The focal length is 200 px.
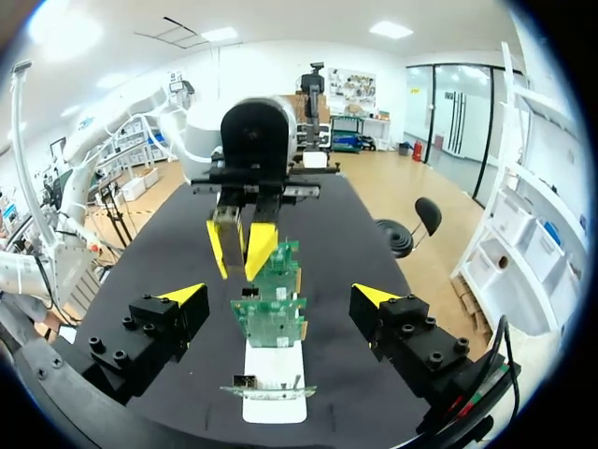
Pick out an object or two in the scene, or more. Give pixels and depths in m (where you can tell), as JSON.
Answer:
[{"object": "stand", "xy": [275, 412]}, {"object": "green network cards", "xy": [271, 318], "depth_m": 0.170}]

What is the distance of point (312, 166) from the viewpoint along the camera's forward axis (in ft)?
8.28

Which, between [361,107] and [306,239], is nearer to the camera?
[306,239]

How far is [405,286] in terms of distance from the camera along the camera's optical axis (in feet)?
1.02

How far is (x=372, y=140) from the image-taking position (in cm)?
380.3

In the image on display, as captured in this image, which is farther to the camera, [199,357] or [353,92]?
[353,92]

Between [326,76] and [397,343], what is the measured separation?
452.6cm

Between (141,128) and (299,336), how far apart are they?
5.51 metres

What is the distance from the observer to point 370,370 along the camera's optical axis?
195mm

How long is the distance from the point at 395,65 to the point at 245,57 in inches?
133.18

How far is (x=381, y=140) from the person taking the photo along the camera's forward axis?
12.854ft

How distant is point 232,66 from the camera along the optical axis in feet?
10.18

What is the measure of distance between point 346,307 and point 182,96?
187.34 inches

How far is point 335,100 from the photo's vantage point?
3.60 metres

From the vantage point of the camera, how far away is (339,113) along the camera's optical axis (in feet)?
12.28

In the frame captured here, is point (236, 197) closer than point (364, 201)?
Yes

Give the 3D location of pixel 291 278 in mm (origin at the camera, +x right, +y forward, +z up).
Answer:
(6, 250, -77)

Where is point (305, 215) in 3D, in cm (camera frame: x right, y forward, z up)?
(4.7, 52.7, 0.9)
